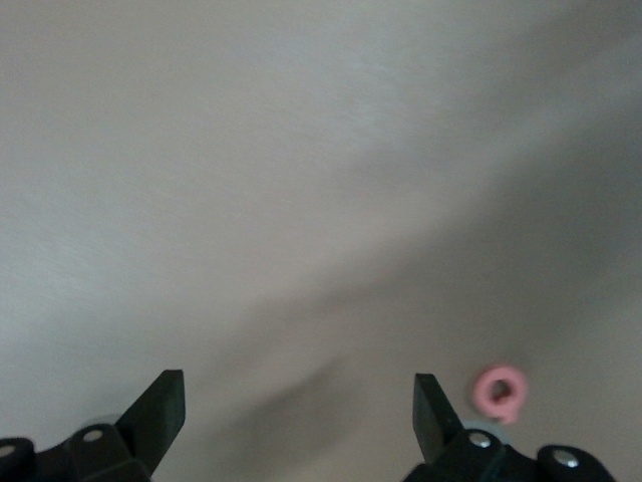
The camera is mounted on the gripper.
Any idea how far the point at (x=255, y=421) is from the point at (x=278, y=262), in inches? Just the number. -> 3.8
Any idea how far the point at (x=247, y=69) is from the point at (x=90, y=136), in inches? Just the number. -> 3.7
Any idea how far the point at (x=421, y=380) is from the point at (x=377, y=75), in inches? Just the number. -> 6.8
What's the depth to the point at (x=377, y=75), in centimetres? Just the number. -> 23.0
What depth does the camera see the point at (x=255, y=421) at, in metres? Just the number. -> 0.234
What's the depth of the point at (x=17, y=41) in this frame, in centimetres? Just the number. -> 20.4
